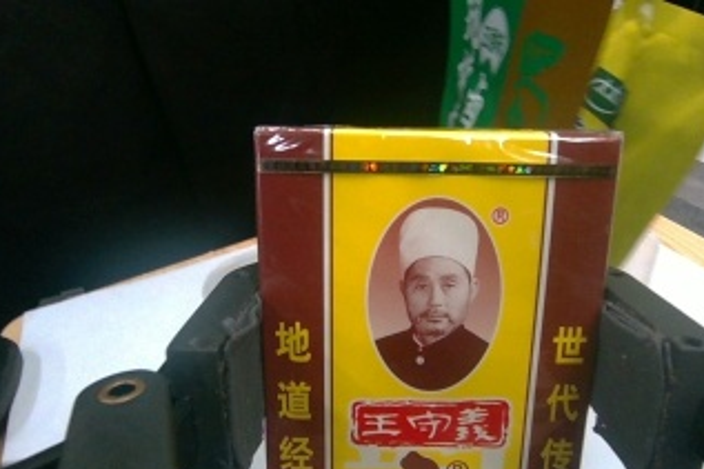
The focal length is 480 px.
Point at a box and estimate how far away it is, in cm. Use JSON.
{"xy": [434, 227], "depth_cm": 7.9}
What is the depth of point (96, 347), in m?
0.367
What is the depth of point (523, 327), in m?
0.082
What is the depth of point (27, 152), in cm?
96.8
